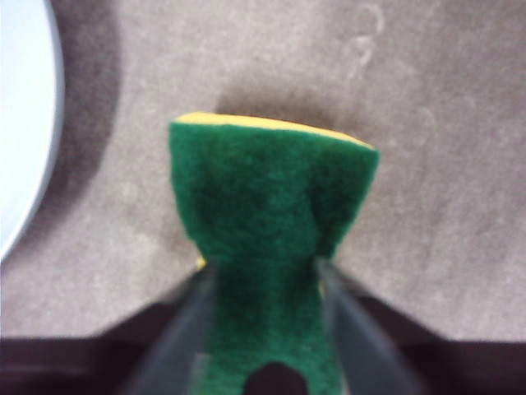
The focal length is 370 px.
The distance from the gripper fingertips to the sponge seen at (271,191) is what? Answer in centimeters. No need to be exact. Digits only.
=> 3
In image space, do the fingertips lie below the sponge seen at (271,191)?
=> yes
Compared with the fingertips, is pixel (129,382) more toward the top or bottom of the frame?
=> bottom
